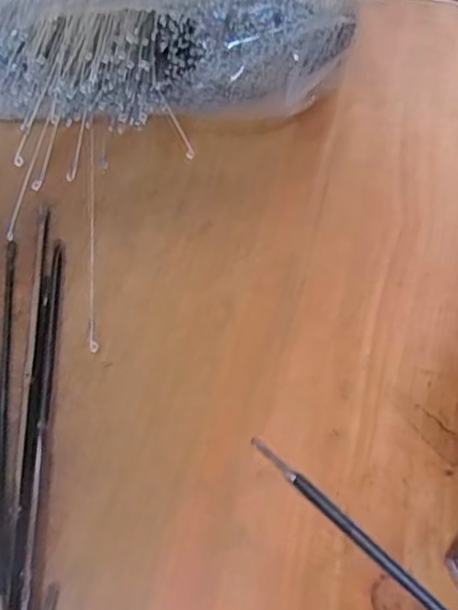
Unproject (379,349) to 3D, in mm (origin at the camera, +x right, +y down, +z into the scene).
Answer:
(64, 19, 271)

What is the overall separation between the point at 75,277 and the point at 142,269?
0.105 ft

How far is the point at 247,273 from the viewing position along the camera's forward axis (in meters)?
0.293

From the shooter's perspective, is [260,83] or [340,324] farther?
[260,83]

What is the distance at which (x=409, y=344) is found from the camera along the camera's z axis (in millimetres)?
271

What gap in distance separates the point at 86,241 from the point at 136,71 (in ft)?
0.269

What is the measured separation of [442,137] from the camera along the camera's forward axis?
322 millimetres

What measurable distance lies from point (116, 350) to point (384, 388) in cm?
11.4

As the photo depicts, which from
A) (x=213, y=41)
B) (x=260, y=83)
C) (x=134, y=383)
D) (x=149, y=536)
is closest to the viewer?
(x=149, y=536)

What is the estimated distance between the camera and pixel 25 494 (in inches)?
9.85

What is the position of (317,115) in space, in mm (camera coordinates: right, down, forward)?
(47, -101, 334)

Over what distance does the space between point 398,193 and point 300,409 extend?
12.3 centimetres

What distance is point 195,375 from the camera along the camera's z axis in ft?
0.868

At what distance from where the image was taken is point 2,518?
242mm

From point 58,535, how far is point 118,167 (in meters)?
0.185

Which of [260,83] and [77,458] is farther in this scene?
[260,83]

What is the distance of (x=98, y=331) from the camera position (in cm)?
28.3

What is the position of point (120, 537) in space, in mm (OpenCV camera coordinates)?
(-40, 86, 241)

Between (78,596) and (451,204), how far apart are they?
0.233 m

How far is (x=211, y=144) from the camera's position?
1.071 ft

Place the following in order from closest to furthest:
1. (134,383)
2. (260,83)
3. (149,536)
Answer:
(149,536)
(134,383)
(260,83)

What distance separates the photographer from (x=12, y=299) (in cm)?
29.6

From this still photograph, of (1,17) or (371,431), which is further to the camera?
(1,17)
